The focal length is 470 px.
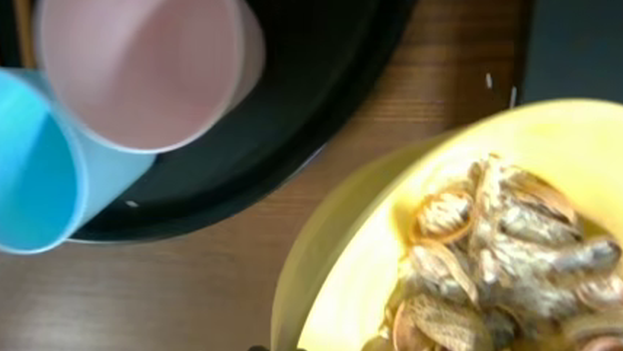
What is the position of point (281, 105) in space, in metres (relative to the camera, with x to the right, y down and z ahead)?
(-0.016, -0.036, 0.245)

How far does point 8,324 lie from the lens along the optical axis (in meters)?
0.308

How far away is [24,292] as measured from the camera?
0.300 meters

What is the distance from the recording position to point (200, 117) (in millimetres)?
166

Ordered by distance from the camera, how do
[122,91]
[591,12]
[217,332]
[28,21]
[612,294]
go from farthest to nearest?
[217,332], [28,21], [591,12], [122,91], [612,294]

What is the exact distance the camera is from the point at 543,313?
125mm

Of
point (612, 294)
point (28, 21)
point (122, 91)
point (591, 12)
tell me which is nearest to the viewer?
point (612, 294)

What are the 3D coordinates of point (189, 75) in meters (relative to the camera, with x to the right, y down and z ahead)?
(-0.061, -0.050, 0.235)

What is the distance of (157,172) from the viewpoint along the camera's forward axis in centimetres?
26.2

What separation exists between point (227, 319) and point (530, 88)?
0.208 meters

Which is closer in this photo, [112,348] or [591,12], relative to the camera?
[591,12]

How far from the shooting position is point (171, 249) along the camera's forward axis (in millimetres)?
278

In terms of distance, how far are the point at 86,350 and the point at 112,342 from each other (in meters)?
0.022

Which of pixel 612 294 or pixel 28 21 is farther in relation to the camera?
pixel 28 21

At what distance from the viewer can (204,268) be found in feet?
0.912

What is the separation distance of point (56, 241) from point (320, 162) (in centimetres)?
13.3

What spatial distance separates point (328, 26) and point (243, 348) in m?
0.194

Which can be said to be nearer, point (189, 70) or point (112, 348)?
point (189, 70)

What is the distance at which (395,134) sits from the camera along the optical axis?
24.5 centimetres

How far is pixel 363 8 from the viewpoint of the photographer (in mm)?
229

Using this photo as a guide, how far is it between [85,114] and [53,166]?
7.0 centimetres

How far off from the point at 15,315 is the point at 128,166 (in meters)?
0.179

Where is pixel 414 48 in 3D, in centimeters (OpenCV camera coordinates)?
(4.9, -6.1, 23.5)
